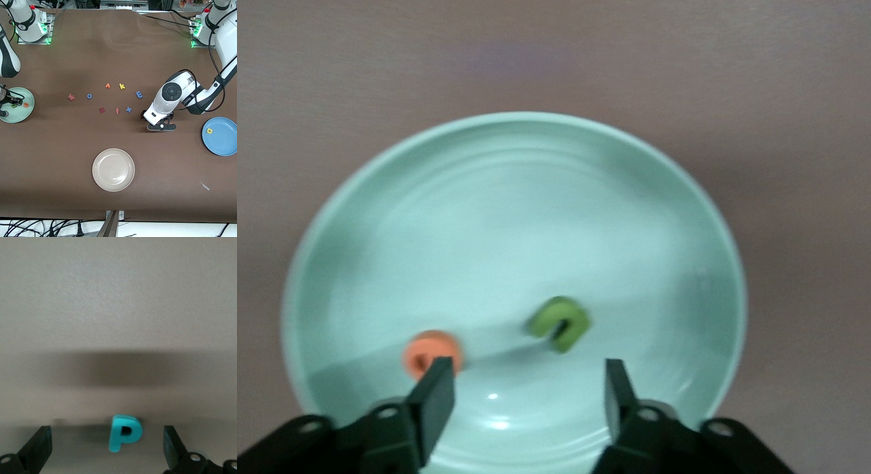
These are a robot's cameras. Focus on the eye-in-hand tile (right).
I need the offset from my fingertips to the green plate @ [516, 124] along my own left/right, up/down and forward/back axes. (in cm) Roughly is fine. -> 0 cm left / 11 cm up / 0 cm back.
